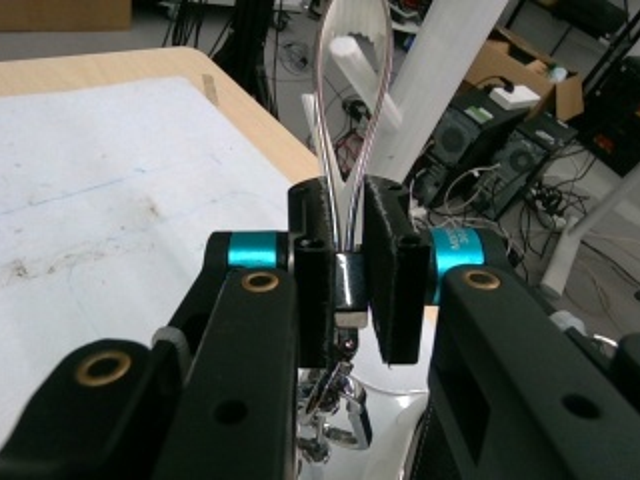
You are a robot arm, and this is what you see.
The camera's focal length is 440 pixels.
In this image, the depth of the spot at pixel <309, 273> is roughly 8.7 cm.
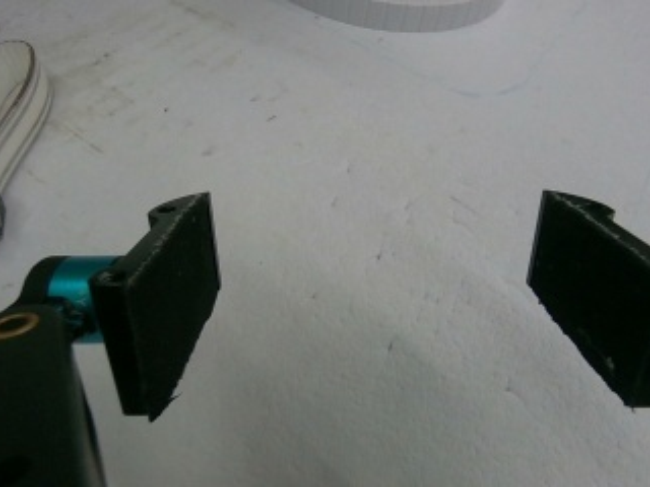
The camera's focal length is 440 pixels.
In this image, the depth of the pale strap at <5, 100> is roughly 17.2 cm.
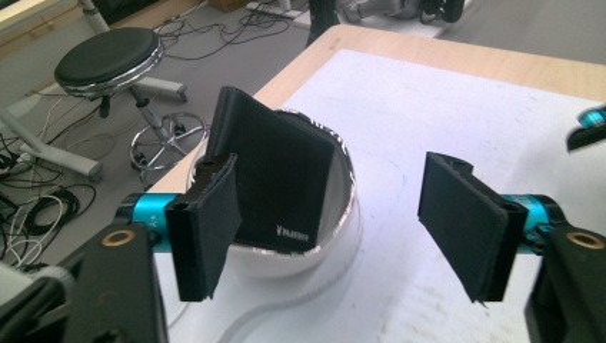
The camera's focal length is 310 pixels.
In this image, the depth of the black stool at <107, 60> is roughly 90.5 cm.
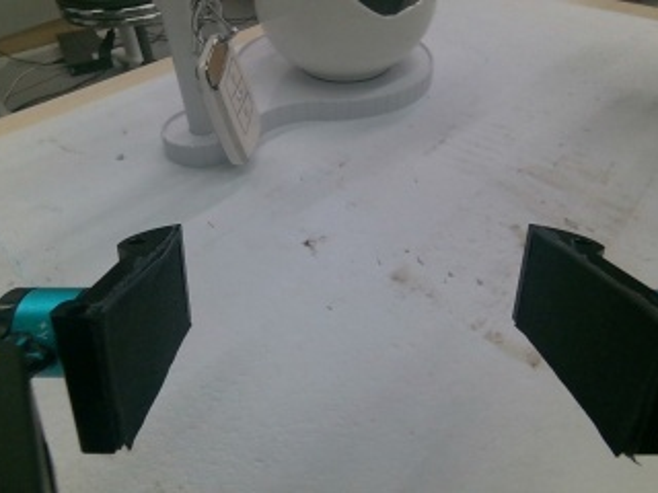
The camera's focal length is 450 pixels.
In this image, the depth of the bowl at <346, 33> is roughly 29.9 cm.
